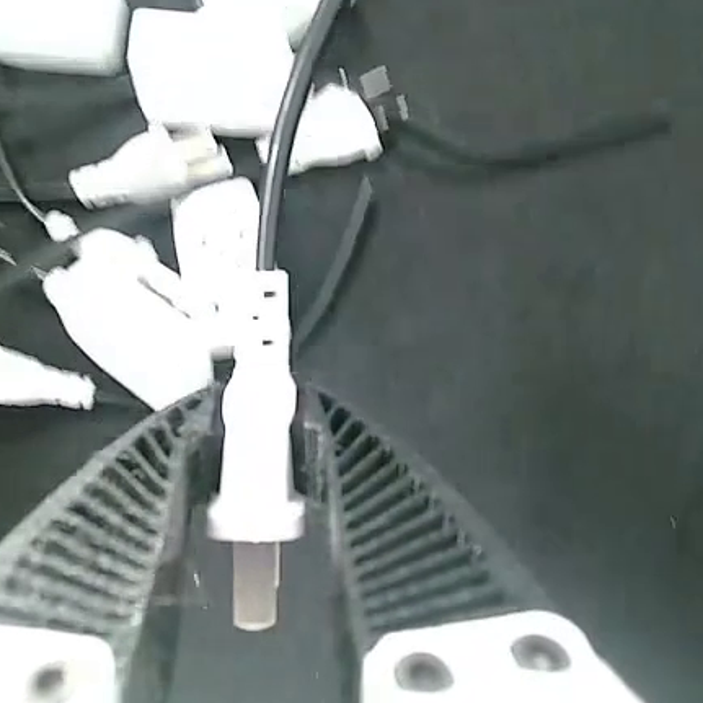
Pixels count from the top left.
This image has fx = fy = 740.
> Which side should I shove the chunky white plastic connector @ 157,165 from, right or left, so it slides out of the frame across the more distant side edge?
Left.
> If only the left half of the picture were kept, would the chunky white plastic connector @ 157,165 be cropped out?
No.
